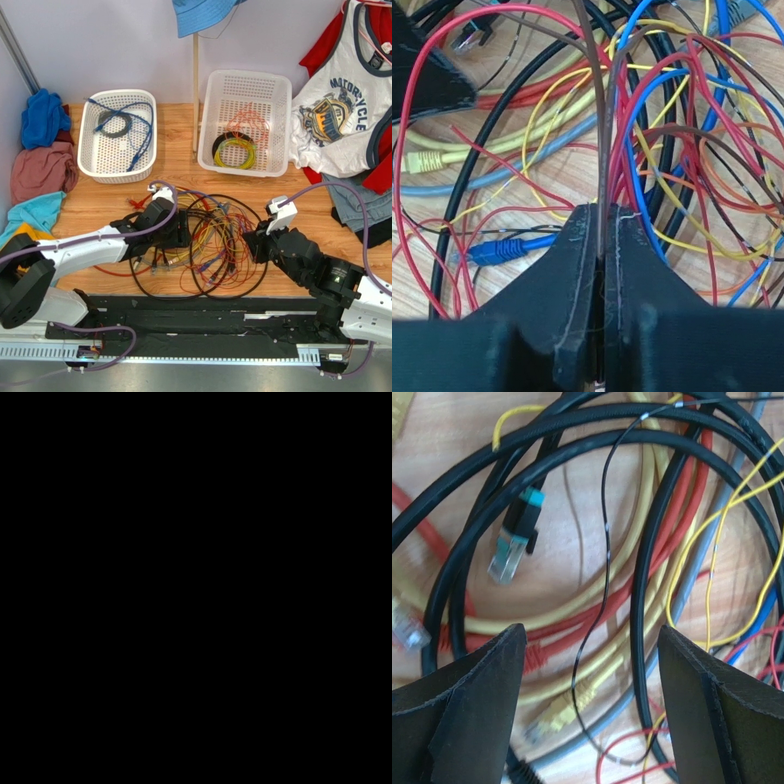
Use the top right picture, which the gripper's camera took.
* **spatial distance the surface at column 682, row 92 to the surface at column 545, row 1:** 117 millimeters.
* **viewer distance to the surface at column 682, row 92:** 294 millimeters.
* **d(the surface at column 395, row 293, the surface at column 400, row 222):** 46 millimeters.
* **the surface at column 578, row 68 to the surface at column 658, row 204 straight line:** 97 millimeters.
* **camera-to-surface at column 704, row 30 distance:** 306 millimeters.
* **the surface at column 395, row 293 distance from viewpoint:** 338 millimeters.
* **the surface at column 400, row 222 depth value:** 323 millimeters.
